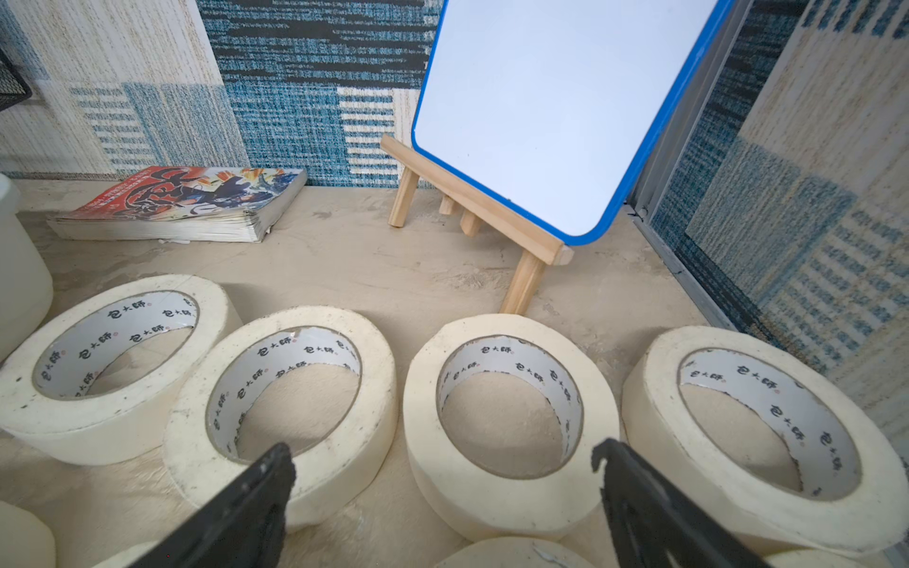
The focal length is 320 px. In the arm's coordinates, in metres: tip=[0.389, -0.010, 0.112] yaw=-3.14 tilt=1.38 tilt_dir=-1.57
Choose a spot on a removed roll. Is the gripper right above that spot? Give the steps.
Removed roll: pixel (490, 505)
Where the gripper would land: (445, 565)
Gap right in the image: about 0.019 m
Gap up in the image: about 0.010 m
Image right, in the arm's axes = (cos(yaw), sin(yaw)) = (cos(-3.14), sin(-3.14)) = (-1.000, -0.002)
Image up, in the arm's axes = (-sin(yaw), cos(yaw)) = (0.002, -1.000)
Move = gap right * image right + gap up * image up = 0.019 * (-1.000, -0.002) + 0.010 * (0.002, -1.000) = (-0.019, -0.010) m
Target = tip + move = (0.389, -0.010) + (-0.019, -0.010) = (0.370, -0.020) m
Length of the move = sqrt((-0.019)^2 + (-0.010)^2) = 0.021 m
Lined up (within 0.02 m)? 0.021 >= 0.02, so no
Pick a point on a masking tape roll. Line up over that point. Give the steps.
Masking tape roll: pixel (83, 429)
Where the gripper would land: (445, 565)
Gap right in the image: about -0.184 m
Gap up in the image: about 0.038 m
Image right, in the arm's axes = (cos(yaw), sin(yaw)) = (cos(-3.14), sin(-3.14)) = (-1.000, -0.002)
Image up, in the arm's axes = (-sin(yaw), cos(yaw)) = (0.002, -1.000)
Move = gap right * image right + gap up * image up = -0.184 * (-1.000, -0.002) + 0.038 * (0.002, -1.000) = (0.184, -0.038) m
Target = tip + move = (0.389, -0.010) + (0.184, -0.038) = (0.573, -0.048) m
Length of the move = sqrt(0.184^2 + (-0.038)^2) = 0.188 m
Lined up before moving (within 0.02 m)? 0.188 >= 0.02, so no
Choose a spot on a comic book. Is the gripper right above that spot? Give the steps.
Comic book: pixel (178, 204)
Where the gripper would land: (445, 565)
Gap right in the image: about -0.301 m
Gap up in the image: about 0.278 m
Image right, in the arm's axes = (cos(yaw), sin(yaw)) = (cos(-3.14), sin(-3.14)) = (-1.000, -0.002)
Image up, in the arm's axes = (-sin(yaw), cos(yaw)) = (0.002, -1.000)
Move = gap right * image right + gap up * image up = -0.301 * (-1.000, -0.002) + 0.278 * (0.002, -1.000) = (0.302, -0.277) m
Target = tip + move = (0.389, -0.010) + (0.302, -0.277) = (0.691, -0.287) m
Length of the move = sqrt(0.302^2 + (-0.277)^2) = 0.410 m
Lined up (within 0.02 m)? 0.410 >= 0.02, so no
